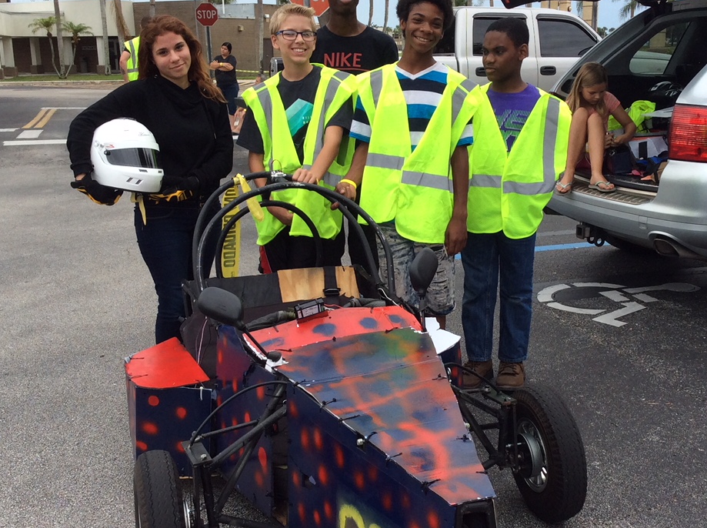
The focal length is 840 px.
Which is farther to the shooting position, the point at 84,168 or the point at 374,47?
the point at 374,47

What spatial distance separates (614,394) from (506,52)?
5.78ft

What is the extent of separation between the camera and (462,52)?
10.9 meters

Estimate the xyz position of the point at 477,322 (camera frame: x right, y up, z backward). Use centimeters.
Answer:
(61, -29, -411)

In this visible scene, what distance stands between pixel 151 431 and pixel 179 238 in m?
1.04

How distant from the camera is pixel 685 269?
20.6 feet

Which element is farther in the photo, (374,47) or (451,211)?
(374,47)

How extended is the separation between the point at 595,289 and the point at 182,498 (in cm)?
399

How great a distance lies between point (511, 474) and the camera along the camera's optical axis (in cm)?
338

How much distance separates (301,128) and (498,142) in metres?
0.89

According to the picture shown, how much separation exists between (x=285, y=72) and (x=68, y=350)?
221cm

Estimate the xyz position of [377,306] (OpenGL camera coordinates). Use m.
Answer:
(0.09, -0.16, -3.13)

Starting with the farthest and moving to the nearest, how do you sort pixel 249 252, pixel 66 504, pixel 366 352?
1. pixel 249 252
2. pixel 66 504
3. pixel 366 352

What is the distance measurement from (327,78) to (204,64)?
23.4 inches

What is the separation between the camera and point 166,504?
8.32 ft

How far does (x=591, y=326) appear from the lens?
513 centimetres

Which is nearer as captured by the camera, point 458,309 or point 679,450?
point 679,450

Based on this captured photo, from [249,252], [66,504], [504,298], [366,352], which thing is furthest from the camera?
[249,252]

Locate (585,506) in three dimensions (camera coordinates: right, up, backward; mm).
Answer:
(890, -929, -3174)

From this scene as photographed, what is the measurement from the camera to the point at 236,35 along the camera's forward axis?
61430 millimetres

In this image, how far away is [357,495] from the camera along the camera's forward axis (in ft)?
7.53

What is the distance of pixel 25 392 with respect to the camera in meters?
4.38

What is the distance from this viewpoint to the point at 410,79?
353 cm
